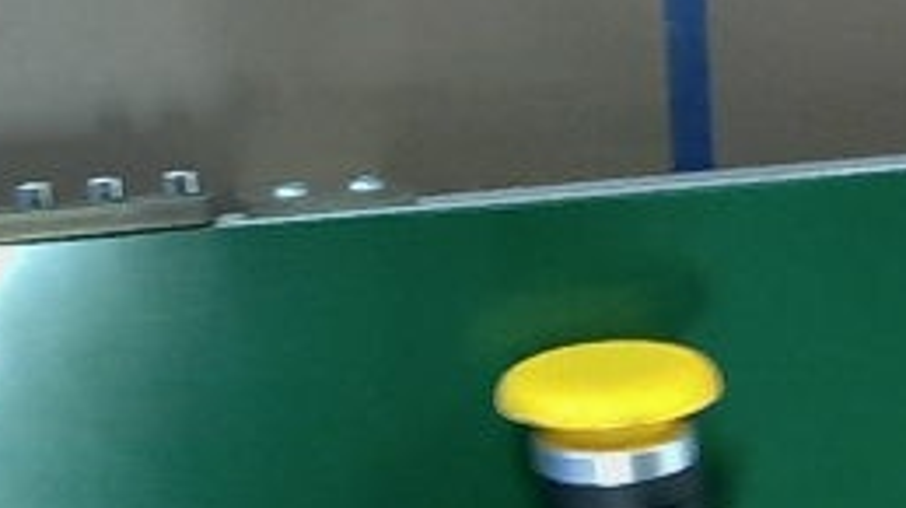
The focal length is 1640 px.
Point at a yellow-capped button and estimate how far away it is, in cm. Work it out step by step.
Position in the image: (603, 397)
Endpoints: (494, 394), (718, 394)
Apparent size = 718 - 494 = 224 px
Physical size ≈ 4.4 cm
Depth = focal length × physical size / apparent size = 1640 × 4.4 / 224 = 32.2 cm
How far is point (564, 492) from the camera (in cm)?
32.8
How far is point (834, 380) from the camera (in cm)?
33.2
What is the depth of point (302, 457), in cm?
33.2
